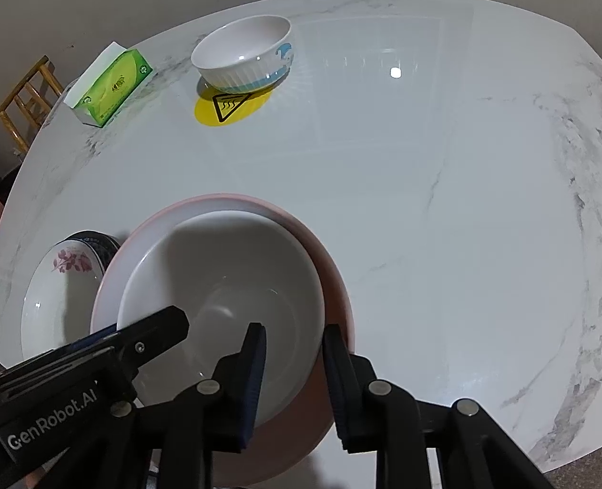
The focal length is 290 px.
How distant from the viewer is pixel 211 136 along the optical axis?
285mm

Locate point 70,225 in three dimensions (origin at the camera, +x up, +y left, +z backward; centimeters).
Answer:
(2.7, 30.0, -29.4)

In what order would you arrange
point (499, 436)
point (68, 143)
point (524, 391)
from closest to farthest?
1. point (499, 436)
2. point (524, 391)
3. point (68, 143)

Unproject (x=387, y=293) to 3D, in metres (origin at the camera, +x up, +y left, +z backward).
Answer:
(-0.033, -0.060, -0.194)

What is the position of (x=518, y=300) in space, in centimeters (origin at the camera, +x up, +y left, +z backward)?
(-4.0, -16.2, -17.1)

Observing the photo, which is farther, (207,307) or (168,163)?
(168,163)

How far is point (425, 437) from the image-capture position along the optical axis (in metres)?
0.06

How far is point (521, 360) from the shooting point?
155 mm

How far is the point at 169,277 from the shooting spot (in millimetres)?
158

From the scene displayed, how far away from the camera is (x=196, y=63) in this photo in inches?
10.01

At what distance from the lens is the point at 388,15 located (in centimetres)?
32.7

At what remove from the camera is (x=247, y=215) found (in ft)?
0.48

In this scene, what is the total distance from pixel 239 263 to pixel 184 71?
36.2 cm

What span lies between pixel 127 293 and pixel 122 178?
0.22 meters

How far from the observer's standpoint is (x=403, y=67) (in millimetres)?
274

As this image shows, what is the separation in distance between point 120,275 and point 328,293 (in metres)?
0.11

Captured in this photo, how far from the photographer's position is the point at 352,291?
0.20 m

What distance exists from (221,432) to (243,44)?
0.38m

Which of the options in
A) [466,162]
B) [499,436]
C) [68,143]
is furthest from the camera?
[68,143]

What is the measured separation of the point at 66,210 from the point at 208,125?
23.7cm

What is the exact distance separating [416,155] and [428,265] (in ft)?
0.32

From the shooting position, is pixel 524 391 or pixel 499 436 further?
pixel 524 391

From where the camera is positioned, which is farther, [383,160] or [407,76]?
[407,76]
